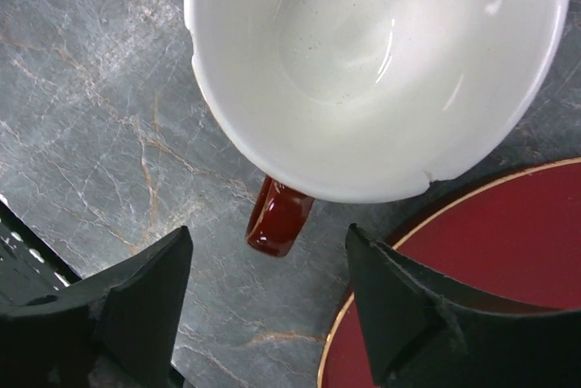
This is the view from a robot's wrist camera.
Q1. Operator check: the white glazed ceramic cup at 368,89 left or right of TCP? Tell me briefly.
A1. It's right for the white glazed ceramic cup at 368,89.

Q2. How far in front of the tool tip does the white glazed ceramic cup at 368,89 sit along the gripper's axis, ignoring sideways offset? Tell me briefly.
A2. Still 65 mm.

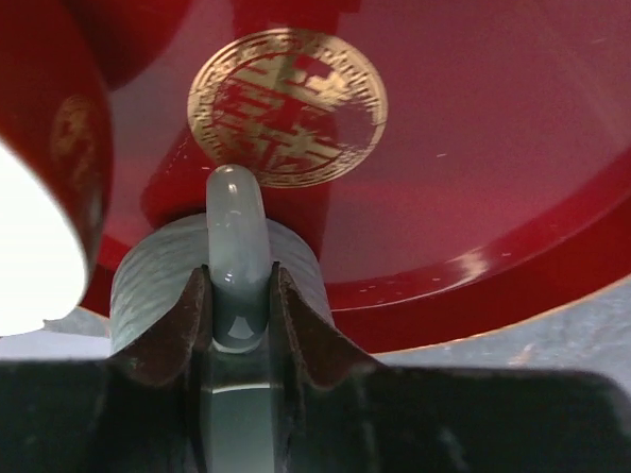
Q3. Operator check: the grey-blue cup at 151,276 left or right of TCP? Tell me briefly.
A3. It's left for the grey-blue cup at 151,276.

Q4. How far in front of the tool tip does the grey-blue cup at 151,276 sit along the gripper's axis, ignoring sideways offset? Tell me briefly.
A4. Still 16 mm.

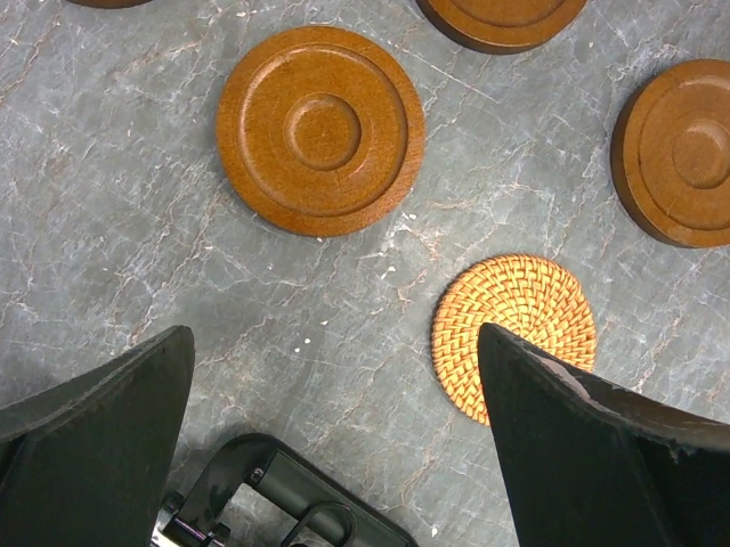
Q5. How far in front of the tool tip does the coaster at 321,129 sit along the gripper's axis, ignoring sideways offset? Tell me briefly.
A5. Still 146 mm.

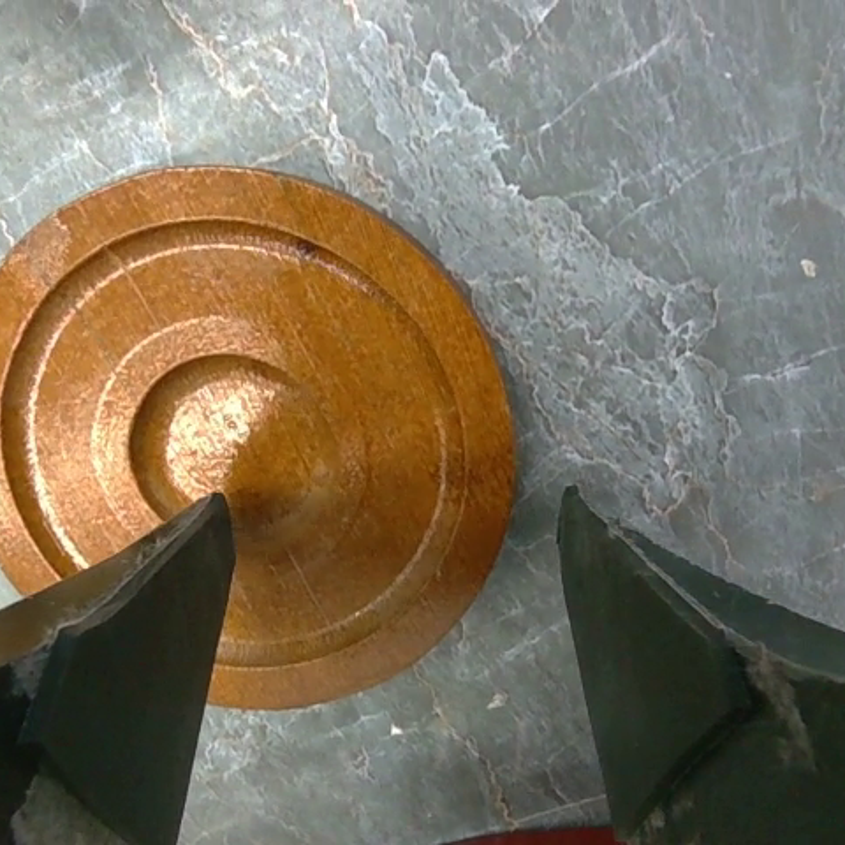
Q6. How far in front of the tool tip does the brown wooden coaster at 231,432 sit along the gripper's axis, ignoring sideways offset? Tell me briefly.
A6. Still 12 mm.

